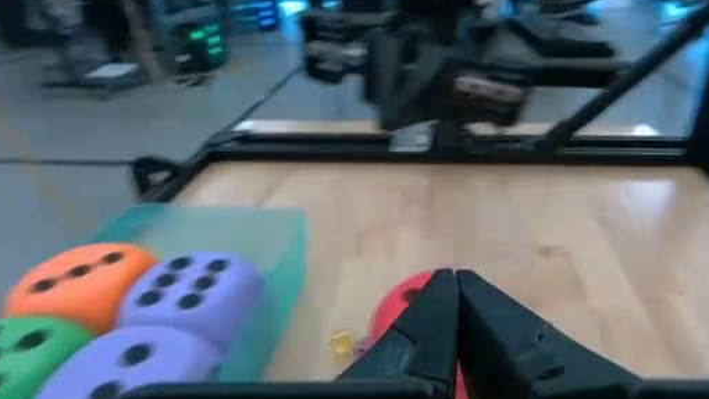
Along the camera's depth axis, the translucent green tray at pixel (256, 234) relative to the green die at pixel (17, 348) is farther.
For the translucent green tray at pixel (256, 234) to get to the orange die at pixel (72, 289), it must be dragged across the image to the left.
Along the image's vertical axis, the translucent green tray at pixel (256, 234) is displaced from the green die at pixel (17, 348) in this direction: up.
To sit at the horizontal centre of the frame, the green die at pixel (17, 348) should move right.
